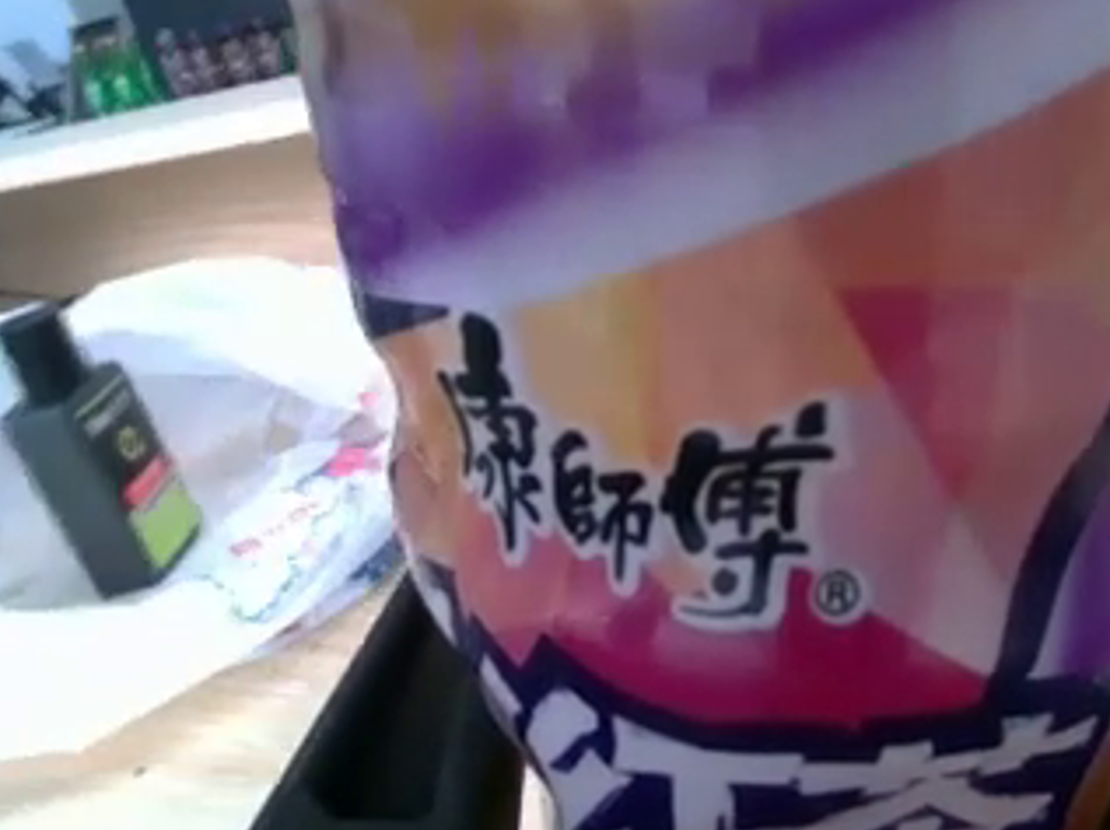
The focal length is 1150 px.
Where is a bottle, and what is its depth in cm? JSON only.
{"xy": [82, 432], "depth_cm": 52.9}
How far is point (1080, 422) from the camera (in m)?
0.061
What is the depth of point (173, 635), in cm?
47.6
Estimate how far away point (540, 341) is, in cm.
6.1
